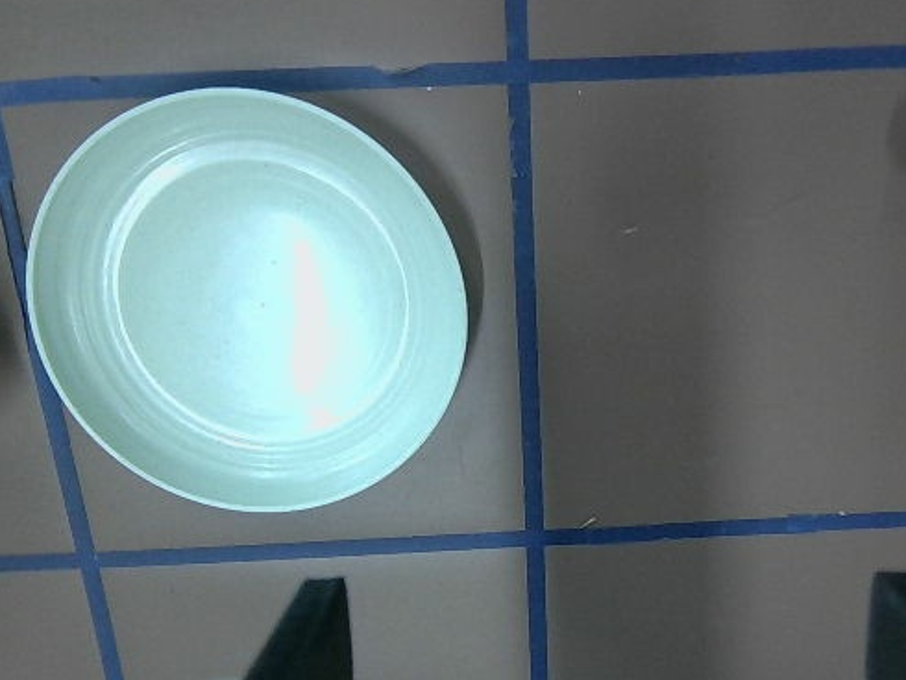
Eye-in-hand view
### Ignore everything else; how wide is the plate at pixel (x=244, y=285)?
The plate at pixel (x=244, y=285): about 198 mm.

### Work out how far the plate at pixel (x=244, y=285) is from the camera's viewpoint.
The depth is 413 mm.

